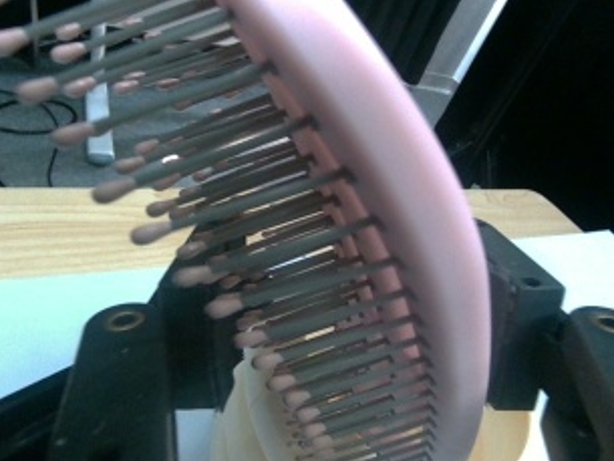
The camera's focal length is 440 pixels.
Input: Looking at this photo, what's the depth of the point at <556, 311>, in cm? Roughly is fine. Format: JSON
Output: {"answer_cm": 8}
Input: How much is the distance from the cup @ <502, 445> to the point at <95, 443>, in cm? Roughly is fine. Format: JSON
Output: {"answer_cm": 12}
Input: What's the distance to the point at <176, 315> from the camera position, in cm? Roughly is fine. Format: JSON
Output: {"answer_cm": 8}
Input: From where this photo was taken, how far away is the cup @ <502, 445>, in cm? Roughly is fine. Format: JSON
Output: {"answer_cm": 13}
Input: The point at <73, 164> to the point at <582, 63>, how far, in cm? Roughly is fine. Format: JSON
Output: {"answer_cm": 140}
